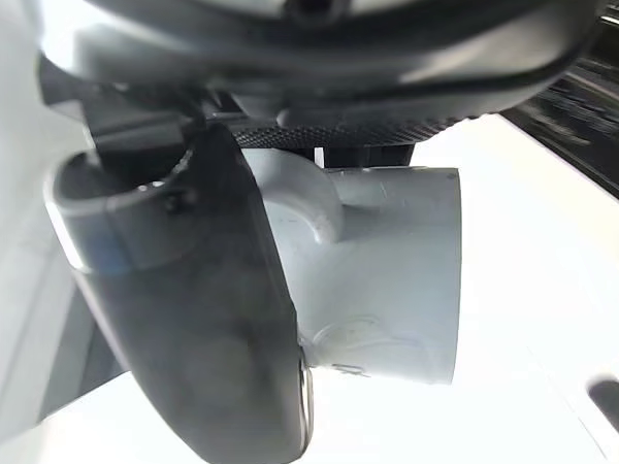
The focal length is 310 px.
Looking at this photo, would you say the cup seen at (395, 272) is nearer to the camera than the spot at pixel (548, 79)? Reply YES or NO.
NO
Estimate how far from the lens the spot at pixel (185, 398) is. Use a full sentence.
In camera coordinates, the spot at pixel (185, 398) has a depth of 6.3 cm.
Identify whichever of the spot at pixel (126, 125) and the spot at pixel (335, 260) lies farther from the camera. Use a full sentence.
Looking at the spot at pixel (126, 125) and the spot at pixel (335, 260), the one further back is the spot at pixel (335, 260).
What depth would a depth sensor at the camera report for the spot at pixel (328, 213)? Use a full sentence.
The spot at pixel (328, 213) appears at a camera distance of 8.8 cm.
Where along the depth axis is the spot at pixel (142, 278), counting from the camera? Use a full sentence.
The spot at pixel (142, 278) is at a depth of 5.1 cm.
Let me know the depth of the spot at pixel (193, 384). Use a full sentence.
By my estimate, the spot at pixel (193, 384) is 6.2 cm from the camera.
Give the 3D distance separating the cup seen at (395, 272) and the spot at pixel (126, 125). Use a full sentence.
A straight line from the cup seen at (395, 272) to the spot at pixel (126, 125) would be 7.0 cm long.
